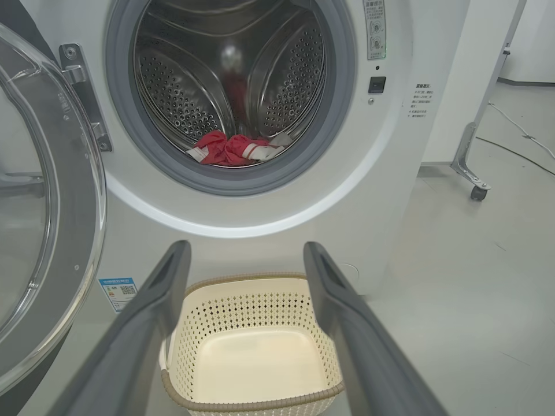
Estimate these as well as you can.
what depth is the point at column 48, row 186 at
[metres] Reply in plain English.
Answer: Close to 0.262 metres.
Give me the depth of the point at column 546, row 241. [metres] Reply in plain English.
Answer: 0.870 metres.
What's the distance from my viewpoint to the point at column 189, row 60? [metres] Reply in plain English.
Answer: Roughly 0.667 metres from the viewpoint.
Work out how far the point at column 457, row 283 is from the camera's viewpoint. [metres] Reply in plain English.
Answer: I'd say 0.715 metres.
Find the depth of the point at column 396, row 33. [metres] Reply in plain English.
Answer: Around 0.366 metres.
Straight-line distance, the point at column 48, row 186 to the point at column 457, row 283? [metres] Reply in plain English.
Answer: It's about 0.839 metres.
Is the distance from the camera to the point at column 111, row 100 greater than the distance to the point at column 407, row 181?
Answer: No.
